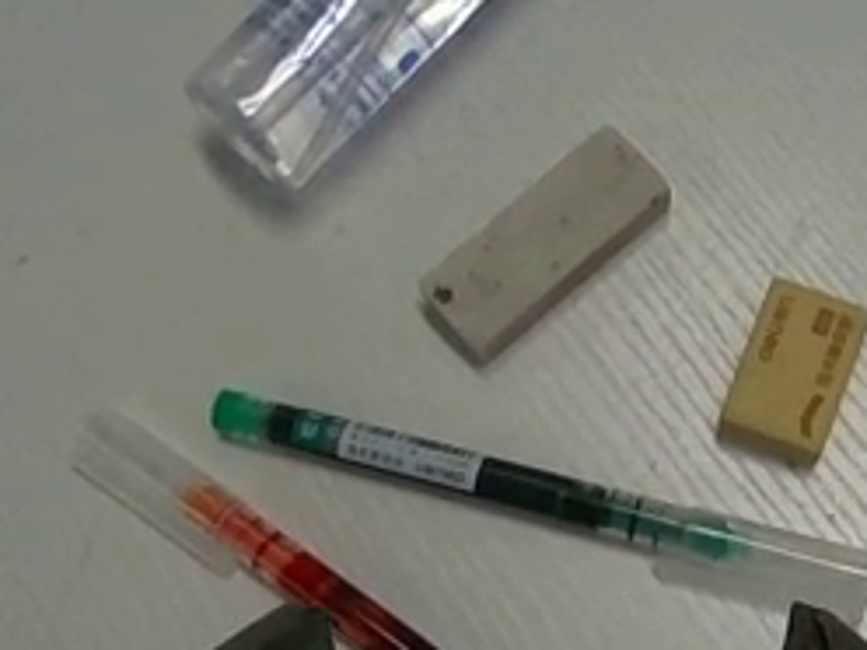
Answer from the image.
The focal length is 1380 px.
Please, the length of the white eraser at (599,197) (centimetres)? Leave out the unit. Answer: 5.6
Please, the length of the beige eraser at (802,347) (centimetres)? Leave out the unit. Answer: 3.4
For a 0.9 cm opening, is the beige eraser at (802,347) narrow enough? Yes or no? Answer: No.
